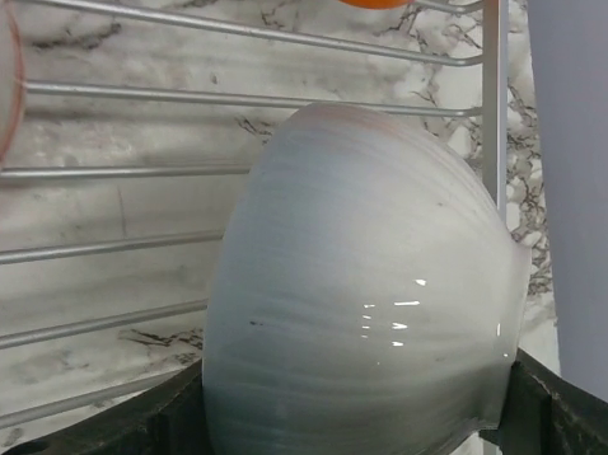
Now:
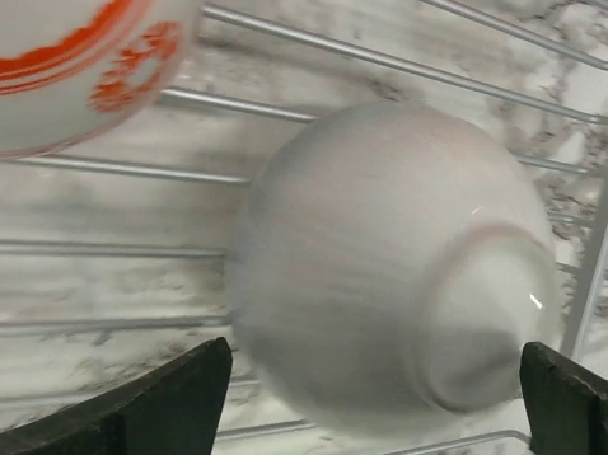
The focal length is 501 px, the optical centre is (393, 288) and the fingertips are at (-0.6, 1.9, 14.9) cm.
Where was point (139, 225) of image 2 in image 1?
[24, 311]
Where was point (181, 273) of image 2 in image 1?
[85, 350]
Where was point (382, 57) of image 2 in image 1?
[246, 98]
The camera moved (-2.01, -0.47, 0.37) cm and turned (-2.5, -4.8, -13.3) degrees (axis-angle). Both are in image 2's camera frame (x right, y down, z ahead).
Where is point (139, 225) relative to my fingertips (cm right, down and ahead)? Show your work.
In image 1: (24, 311)
Lens distortion: small
Corrected for the turn = (24, 311) rotated by (2.5, 4.8, 13.3) degrees = (91, 212)
Parallax in x = 91 - 139 = -48 px
Pixels from centre = 91 - 393 = -302 px
Depth = (focal length × move right - pixels from centre × move ahead) / parallax = (501 × (-2.01) - (-302) × 0.37) / (-48) = (-1007.01 - (-111.74)) / (-48) = -895.27 / (-48) = 18.7 cm
Right of the camera = (x - centre x) × depth / focal length = (139 - 393) × 18.7 / 501 = -9.5 cm
Down from the camera = (y - centre y) × depth / focal length = (225 - 288) × 18.7 / 501 = -2.4 cm
From the fingertips = (right, down, depth) - fingertips = (-9.5, -2.4, 18.7) - (-0.6, 1.9, 14.9) = (-8.9, -4.3, 3.8) cm
Would the fingertips close on that exact spot? no
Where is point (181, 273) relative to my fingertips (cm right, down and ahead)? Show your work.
In image 1: (85, 350)
Lens distortion: small
Corrected for the turn = (85, 350) rotated by (2.5, 4.8, 13.3) degrees = (137, 262)
Parallax in x = 137 - 181 = -44 px
Pixels from centre = 137 - 393 = -256 px
Depth = (focal length × move right - pixels from centre × move ahead) / parallax = (501 × (-2.01) - (-256) × 0.37) / (-44) = (-1007.01 - (-94.72)) / (-44) = -912.29 / (-44) = 20.7 cm
Right of the camera = (x - centre x) × depth / focal length = (181 - 393) × 20.7 / 501 = -8.8 cm
Down from the camera = (y - centre y) × depth / focal length = (273 - 288) × 20.7 / 501 = -0.6 cm
From the fingertips = (right, down, depth) - fingertips = (-8.8, -0.6, 20.7) - (-0.6, 1.9, 14.9) = (-8.2, -2.5, 5.8) cm
Would the fingertips close on that exact spot? no
